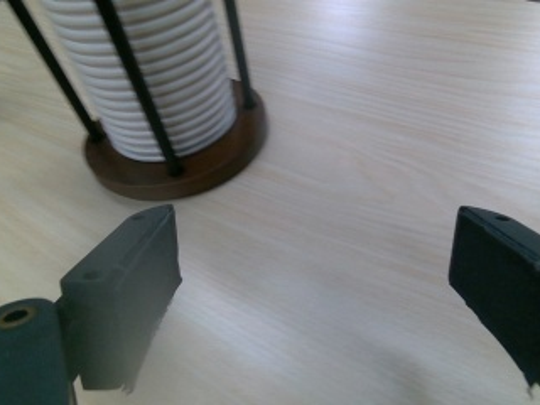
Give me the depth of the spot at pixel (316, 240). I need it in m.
0.164 m
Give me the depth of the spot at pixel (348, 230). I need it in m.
0.165 m
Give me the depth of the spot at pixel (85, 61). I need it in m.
0.158 m
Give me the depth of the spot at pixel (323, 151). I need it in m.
0.201 m
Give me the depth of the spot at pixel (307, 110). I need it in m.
0.228 m
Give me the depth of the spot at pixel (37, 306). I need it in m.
0.062 m
